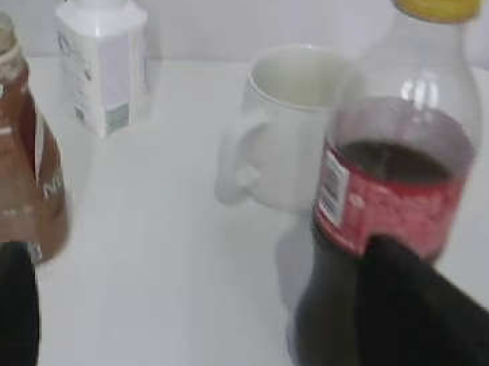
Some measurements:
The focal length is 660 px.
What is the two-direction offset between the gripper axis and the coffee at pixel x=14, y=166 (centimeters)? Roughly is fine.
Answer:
9 centimeters to the left / 8 centimeters down.
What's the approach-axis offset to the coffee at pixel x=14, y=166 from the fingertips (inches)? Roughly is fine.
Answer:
Around 9 inches.
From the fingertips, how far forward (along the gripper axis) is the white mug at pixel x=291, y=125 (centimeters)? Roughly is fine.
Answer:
Around 27 centimeters.
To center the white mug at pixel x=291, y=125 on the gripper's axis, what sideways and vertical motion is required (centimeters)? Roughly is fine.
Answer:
6 centimeters to the right / 8 centimeters down.
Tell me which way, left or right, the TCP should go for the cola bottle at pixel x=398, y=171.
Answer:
Right.
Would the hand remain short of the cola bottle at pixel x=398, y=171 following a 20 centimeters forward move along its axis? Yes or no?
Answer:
No.
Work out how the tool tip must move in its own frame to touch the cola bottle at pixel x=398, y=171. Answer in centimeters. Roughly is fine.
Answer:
8 centimeters to the right / 4 centimeters down / 13 centimeters forward.
